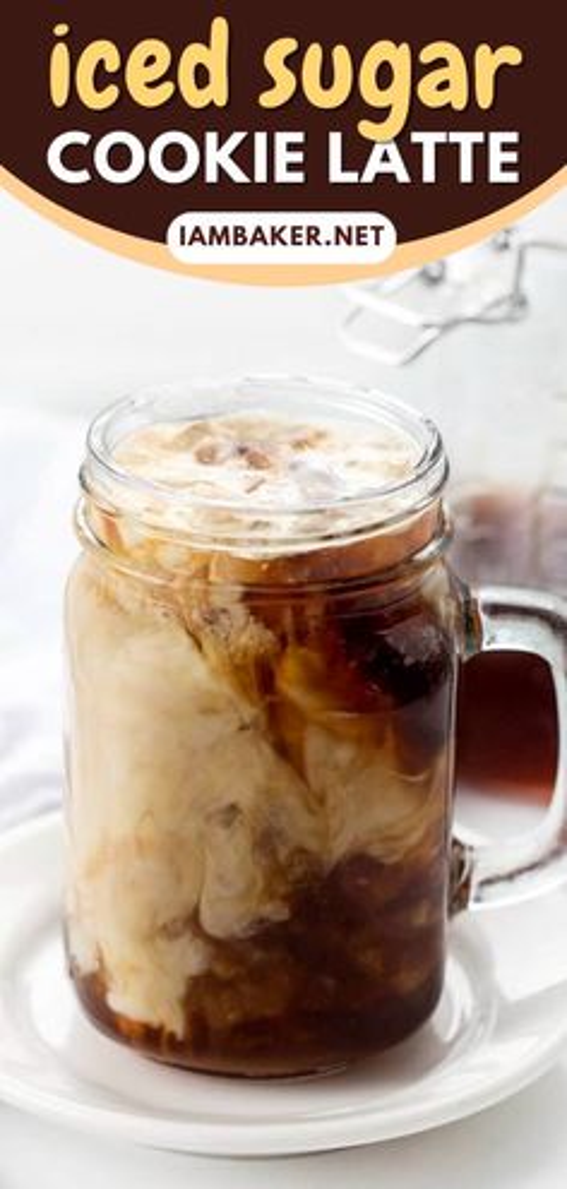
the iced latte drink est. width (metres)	0.07
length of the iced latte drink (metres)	0.14
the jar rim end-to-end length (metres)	0.07
